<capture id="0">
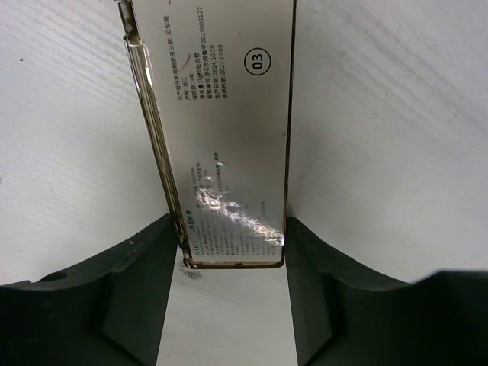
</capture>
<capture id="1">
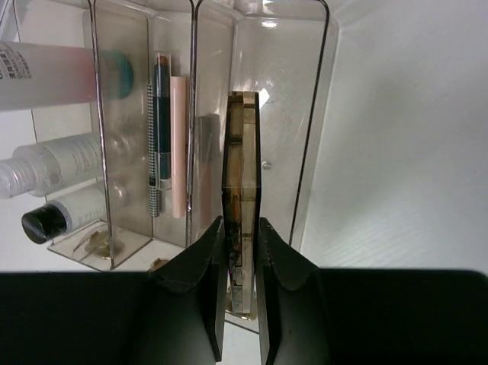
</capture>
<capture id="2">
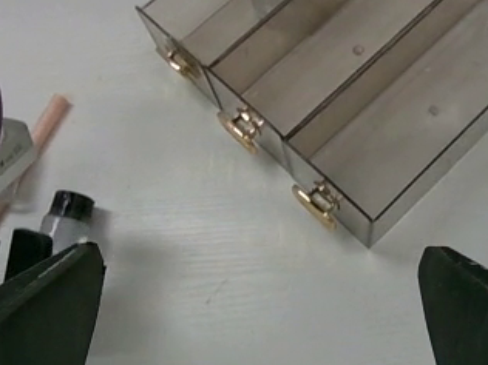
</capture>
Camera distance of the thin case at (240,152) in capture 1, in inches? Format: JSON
{"value_in": 4}

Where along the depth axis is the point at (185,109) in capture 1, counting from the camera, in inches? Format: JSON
{"value_in": 10}

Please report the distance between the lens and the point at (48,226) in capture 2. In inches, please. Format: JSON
{"value_in": 17}

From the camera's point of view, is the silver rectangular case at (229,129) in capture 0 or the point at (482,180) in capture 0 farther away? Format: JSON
{"value": "point at (482,180) in capture 0"}

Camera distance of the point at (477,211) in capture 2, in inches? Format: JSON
{"value_in": 16}

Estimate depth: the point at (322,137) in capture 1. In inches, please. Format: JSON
{"value_in": 9}

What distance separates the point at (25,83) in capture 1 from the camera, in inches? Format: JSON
{"value_in": 7}

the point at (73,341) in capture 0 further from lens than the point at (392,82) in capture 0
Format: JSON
{"value": false}

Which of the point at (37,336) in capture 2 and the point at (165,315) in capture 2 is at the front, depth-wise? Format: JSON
{"value": "point at (37,336) in capture 2"}

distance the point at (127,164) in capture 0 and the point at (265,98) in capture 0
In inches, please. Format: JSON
{"value_in": 3}

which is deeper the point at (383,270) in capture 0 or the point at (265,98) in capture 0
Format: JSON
{"value": "point at (383,270) in capture 0"}

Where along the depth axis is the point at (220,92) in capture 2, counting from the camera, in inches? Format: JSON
{"value_in": 17}

